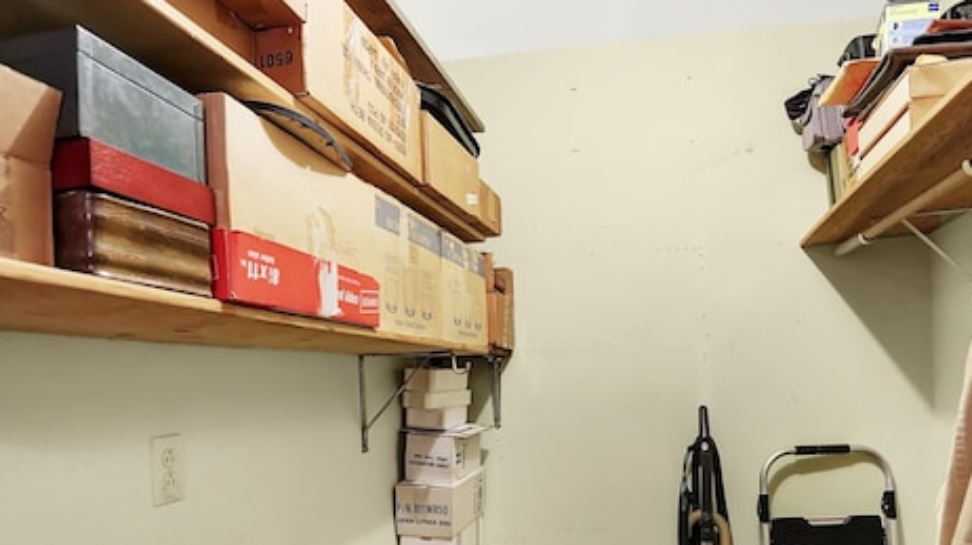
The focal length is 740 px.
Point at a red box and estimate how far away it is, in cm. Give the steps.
Location: (289, 280)
Endpoints: (211, 255), (377, 306)
Size in pixels = sqrt((377 - 211)**2 + (306 - 255)**2) = 174 px
Real size ~ 25.1 cm
Depth = focal length * real size / size in pixels = 740 * 25.1 / 174 = 106.7 cm
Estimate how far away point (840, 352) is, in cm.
231.3
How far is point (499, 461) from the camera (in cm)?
248.1
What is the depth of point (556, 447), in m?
2.448
